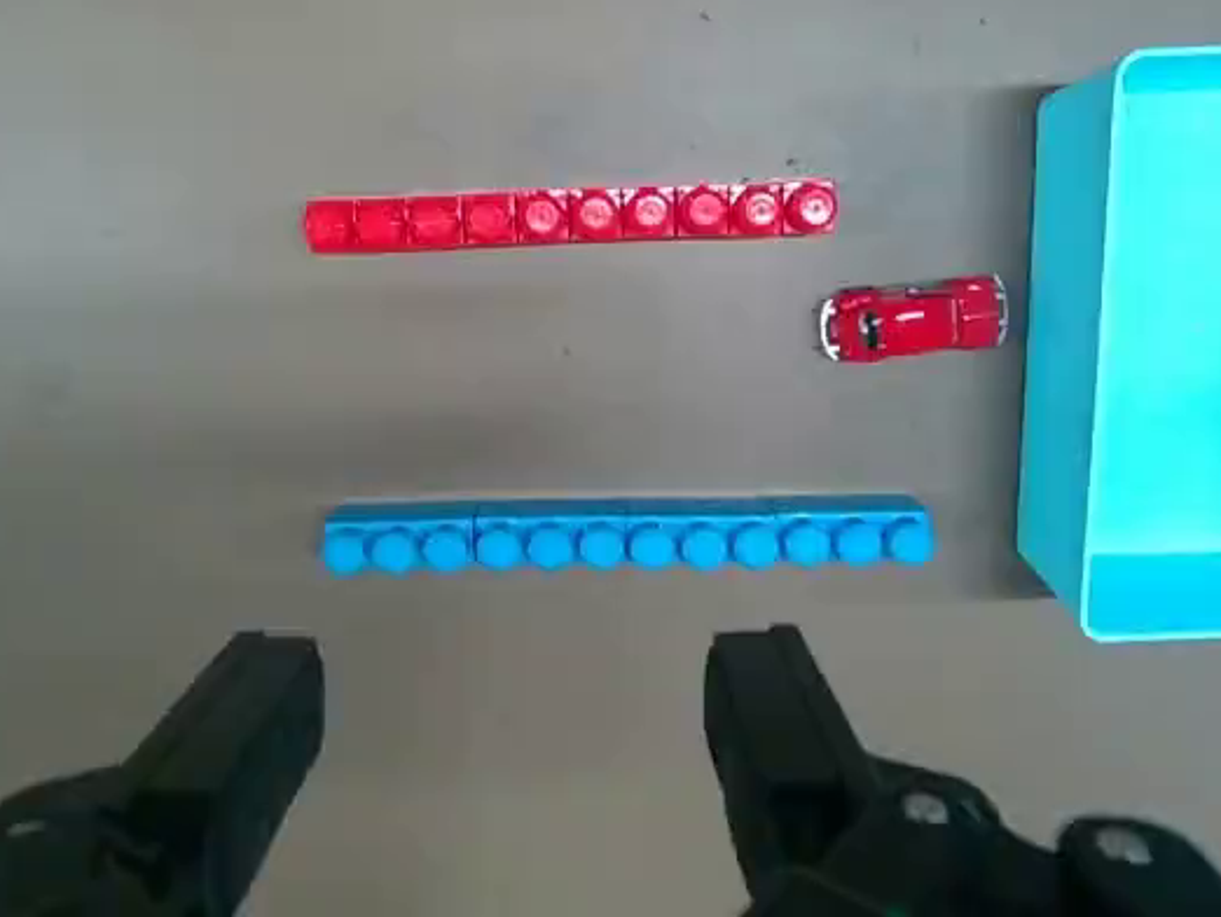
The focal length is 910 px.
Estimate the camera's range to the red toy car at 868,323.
About 54.1 centimeters

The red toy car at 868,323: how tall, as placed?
About 3.9 centimeters

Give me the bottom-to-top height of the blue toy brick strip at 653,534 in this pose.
About 5.5 centimeters

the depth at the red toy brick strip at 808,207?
About 50.9 centimeters

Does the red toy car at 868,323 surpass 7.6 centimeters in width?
No

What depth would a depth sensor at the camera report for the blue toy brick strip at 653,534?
About 54.8 centimeters

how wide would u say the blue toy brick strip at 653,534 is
About 4.2 centimeters

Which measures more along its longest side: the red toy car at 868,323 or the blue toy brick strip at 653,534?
The blue toy brick strip

